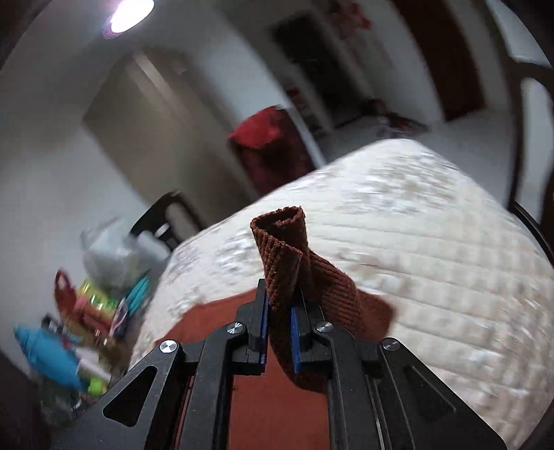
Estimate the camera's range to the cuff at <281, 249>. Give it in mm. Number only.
89

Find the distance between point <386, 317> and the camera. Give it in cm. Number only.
20.0

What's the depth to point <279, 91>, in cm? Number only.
158.2

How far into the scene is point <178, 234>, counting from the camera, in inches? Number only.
35.9

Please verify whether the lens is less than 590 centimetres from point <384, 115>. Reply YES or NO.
YES

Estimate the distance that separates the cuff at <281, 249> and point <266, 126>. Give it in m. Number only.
0.938

